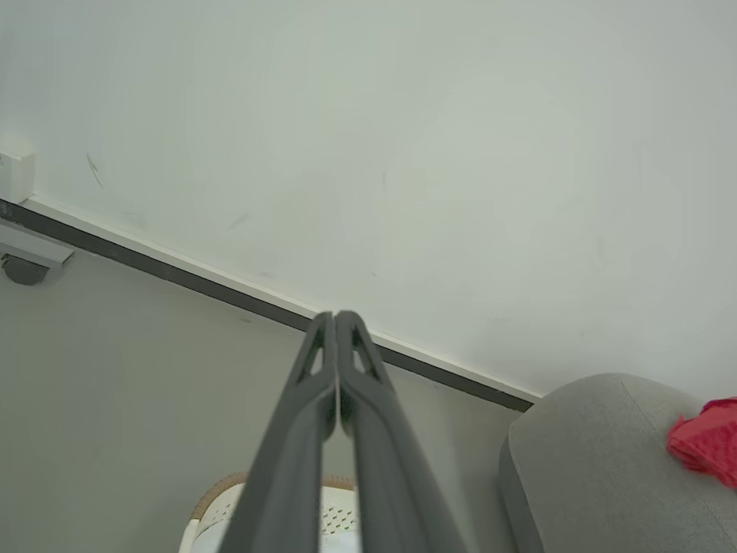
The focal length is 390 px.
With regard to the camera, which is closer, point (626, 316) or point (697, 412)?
point (697, 412)

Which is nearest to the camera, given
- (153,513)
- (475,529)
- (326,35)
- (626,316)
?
(153,513)

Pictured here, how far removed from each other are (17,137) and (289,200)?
476mm

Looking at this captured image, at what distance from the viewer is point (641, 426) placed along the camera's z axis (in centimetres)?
55.3

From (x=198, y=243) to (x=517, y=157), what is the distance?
23.09 inches

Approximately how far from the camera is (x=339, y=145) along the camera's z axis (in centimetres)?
64.0

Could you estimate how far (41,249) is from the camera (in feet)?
1.84

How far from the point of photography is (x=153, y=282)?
2.397ft

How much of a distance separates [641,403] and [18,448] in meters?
0.84

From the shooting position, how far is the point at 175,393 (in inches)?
22.76

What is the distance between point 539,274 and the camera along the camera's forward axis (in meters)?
0.79

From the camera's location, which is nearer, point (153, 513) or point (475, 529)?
point (153, 513)

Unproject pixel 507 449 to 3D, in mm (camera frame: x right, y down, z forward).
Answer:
(252, 316, 715)

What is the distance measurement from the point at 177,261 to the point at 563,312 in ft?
2.60

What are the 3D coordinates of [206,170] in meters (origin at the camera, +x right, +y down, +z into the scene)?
(-0.277, -0.183, 0.647)

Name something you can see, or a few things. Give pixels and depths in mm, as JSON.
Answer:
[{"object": "seat", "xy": [596, 473], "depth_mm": 550}]

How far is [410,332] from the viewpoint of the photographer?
86.1cm

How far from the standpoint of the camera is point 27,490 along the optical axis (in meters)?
0.39
